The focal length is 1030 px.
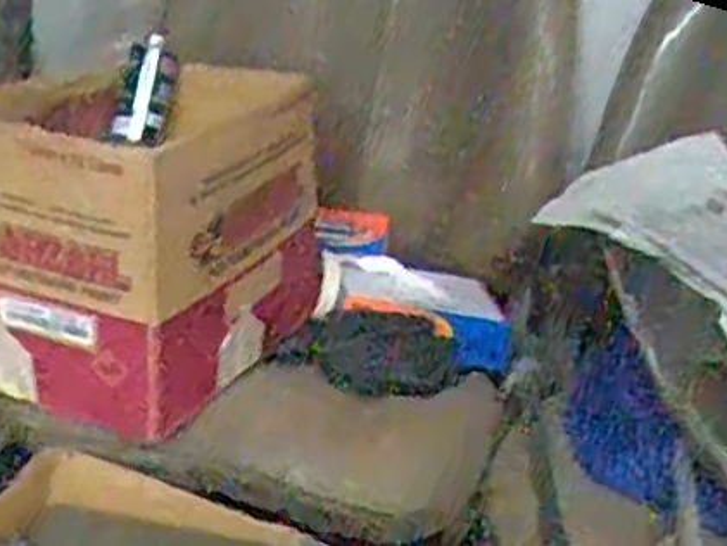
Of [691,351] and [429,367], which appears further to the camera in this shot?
[429,367]

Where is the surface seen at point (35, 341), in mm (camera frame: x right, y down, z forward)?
(-294, 61, 916)

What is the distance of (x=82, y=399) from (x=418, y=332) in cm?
37.6

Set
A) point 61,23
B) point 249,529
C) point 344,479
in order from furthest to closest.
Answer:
point 61,23 > point 344,479 > point 249,529

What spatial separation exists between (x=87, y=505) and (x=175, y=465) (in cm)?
9.2

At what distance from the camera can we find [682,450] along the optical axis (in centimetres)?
84.7

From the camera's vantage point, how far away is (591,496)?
0.883 m

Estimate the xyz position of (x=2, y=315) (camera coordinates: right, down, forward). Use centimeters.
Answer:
(-32.5, 3.8, 92.1)

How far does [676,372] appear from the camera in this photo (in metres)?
0.837

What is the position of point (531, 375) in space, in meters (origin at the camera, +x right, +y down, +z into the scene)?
(0.178, 0.110, 1.106)

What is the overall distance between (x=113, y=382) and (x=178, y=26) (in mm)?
420

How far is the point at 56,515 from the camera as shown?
94.9 centimetres

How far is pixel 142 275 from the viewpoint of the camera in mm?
841

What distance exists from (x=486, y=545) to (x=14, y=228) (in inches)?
20.49

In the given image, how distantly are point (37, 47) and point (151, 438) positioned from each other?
603mm

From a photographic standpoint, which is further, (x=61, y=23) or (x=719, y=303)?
(x=61, y=23)

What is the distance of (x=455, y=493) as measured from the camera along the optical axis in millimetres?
965

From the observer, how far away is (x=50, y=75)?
132.3cm

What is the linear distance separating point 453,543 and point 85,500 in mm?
349

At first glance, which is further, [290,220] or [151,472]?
[290,220]

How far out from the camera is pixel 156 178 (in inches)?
32.33

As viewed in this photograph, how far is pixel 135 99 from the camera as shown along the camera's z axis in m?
1.106

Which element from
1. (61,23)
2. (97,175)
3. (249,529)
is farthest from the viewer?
(61,23)
